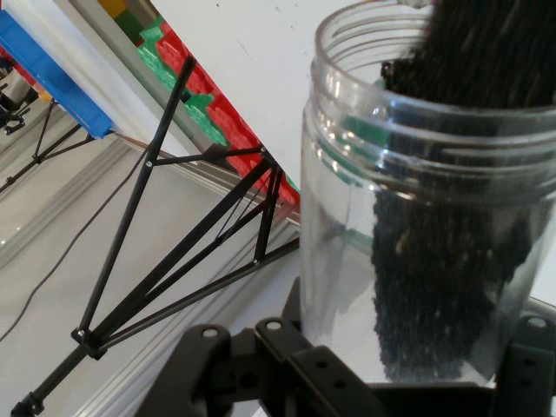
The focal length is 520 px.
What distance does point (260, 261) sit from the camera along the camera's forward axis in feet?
2.753

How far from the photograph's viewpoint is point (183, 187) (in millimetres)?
2060

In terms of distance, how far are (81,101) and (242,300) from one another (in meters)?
1.356

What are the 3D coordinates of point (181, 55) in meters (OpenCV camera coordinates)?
(-0.179, -0.285, 0.976)

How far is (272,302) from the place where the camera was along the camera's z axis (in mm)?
1094

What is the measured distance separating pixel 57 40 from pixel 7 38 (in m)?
0.614

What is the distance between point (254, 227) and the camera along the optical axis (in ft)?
4.146

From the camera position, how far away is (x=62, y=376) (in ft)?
2.985

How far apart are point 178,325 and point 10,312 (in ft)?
5.588

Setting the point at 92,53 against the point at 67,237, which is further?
the point at 67,237

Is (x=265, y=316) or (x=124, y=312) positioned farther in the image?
(x=265, y=316)

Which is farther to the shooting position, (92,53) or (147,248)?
(147,248)

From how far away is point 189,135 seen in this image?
134.5 centimetres

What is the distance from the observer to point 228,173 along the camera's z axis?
165.1 centimetres

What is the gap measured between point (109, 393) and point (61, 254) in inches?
66.96

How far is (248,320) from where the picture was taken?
1.093 meters

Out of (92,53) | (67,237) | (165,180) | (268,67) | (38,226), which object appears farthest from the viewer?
(38,226)

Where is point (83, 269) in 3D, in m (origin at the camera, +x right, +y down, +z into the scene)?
(-0.830, 0.260, 2.262)

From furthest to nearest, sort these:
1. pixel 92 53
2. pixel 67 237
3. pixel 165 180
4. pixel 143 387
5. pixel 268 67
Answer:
pixel 67 237
pixel 165 180
pixel 92 53
pixel 143 387
pixel 268 67

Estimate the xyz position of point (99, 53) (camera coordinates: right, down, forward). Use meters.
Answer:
(-0.403, -0.352, 1.197)

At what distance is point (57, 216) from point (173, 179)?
4.050 feet

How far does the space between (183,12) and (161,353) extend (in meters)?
0.694

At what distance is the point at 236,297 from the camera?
1145 mm
